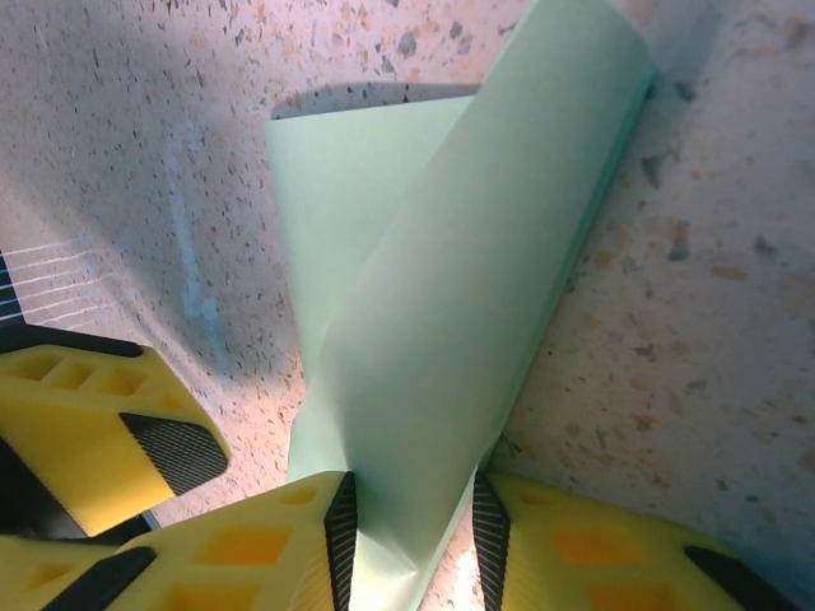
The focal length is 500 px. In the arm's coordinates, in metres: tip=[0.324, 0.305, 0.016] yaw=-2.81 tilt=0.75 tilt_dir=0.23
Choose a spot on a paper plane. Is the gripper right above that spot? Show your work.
Paper plane: at (433, 320)
Going straight down, the gripper lands at: (424, 489)
Gap right in the picture ≈ 0.002 m
Gap up in the picture ≈ 0.035 m
Picture right, in the arm's axes = (cos(yaw), sin(yaw)) = (cos(-2.81), sin(-2.81)) = (-0.946, -0.326)
Picture up, in the arm's axes = (-sin(yaw), cos(yaw)) = (0.326, -0.946)
Move = gap right × picture right + gap up × picture up = 0.002 × (-0.946, -0.326) + 0.035 × (0.326, -0.946) = (0.010, -0.034) m
Target = tip + move = (0.324, 0.305) + (0.010, -0.034) = (0.334, 0.271) m
Length of the move = √(0.010² + (-0.034)²) = 0.035 m
Lined up (within 0.02 m)? 0.035 ≥ 0.02, so no
